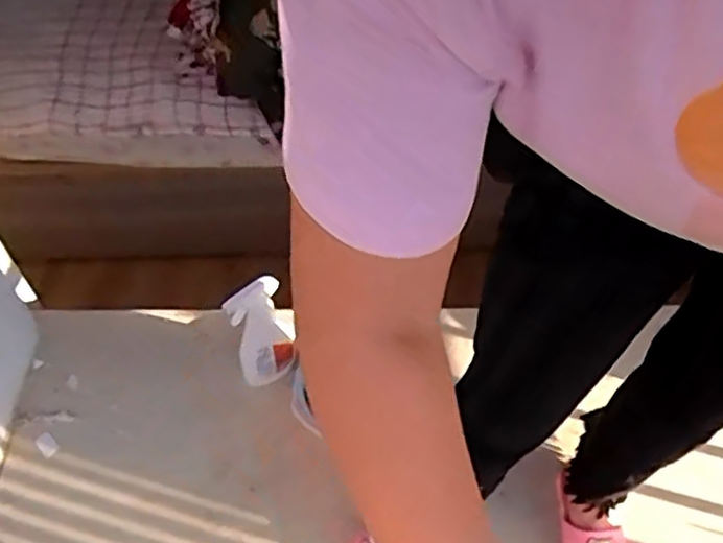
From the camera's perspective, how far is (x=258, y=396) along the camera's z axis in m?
1.211

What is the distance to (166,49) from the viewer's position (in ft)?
6.371

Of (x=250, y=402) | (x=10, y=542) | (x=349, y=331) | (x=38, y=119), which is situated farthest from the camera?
(x=38, y=119)

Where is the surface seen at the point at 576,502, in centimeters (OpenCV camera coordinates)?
(32.3, 34.8, 105.8)

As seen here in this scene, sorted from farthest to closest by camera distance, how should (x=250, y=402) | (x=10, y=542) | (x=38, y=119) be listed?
(x=38, y=119), (x=250, y=402), (x=10, y=542)

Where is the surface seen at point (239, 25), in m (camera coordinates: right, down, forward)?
(-0.285, -0.576, 1.645)

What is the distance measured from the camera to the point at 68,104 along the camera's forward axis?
5.700ft

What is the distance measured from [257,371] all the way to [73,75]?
1.051 metres

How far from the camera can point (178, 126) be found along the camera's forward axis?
180.9 centimetres

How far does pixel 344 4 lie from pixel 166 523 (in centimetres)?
102.3

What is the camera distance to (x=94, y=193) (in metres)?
1.737

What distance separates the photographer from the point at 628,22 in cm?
23.0

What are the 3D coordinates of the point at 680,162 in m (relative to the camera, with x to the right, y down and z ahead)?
(0.123, -0.042, 0.270)

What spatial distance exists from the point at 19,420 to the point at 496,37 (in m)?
1.143

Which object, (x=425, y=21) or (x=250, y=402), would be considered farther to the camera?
(x=250, y=402)

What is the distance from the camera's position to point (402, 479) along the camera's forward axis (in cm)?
33.6

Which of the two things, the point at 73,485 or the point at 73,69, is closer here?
the point at 73,485

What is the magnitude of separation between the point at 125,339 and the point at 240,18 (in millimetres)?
819

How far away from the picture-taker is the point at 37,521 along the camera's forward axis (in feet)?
3.500

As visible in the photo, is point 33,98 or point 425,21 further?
point 33,98

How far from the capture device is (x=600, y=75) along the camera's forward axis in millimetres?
249

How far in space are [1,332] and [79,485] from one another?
0.629 m

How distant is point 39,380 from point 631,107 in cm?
116.0
